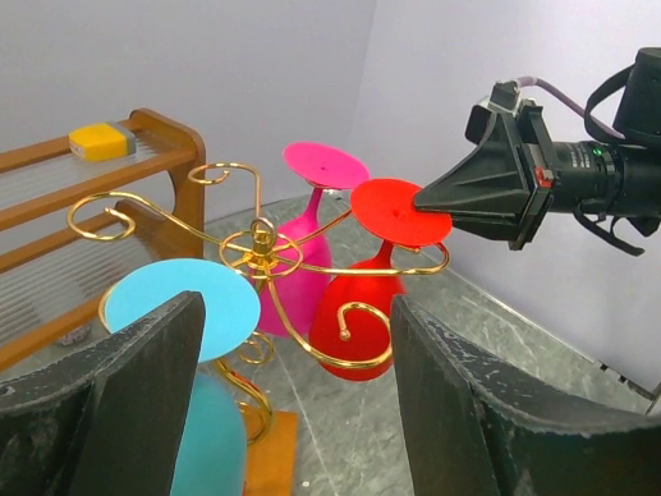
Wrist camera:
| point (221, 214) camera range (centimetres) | 96.4 |
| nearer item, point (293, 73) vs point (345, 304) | point (345, 304) |
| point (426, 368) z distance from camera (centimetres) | 11.0 |
